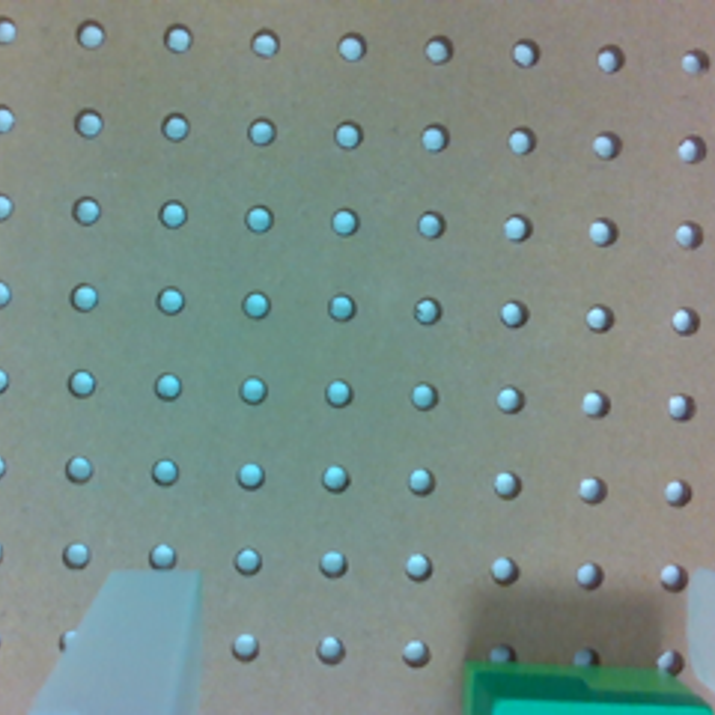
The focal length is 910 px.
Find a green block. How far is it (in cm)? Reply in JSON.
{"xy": [582, 689], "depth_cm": 25.3}
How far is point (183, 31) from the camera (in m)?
0.27
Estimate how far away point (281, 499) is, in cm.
27.2
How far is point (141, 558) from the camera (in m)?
0.27
